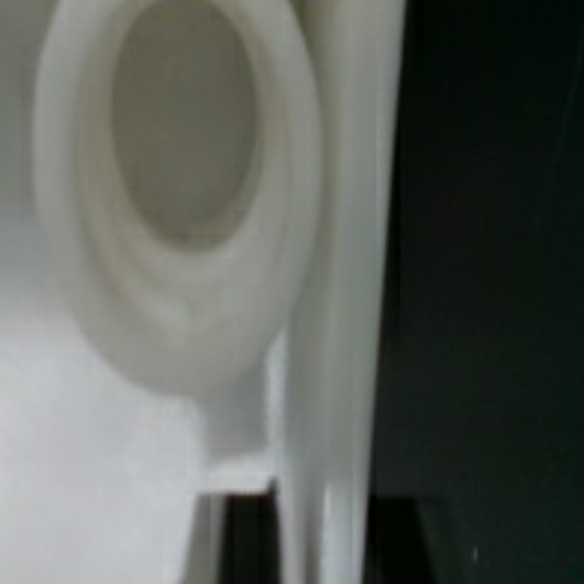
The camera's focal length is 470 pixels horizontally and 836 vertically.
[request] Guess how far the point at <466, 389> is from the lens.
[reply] Around 11 centimeters.
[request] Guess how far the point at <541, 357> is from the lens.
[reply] Around 11 centimeters.
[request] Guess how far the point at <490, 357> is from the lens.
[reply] Around 11 centimeters.
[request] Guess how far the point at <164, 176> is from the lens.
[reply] Around 7 centimeters.
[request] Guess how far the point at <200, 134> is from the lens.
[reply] Around 7 centimeters.
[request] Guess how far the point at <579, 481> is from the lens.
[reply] Around 12 centimeters.
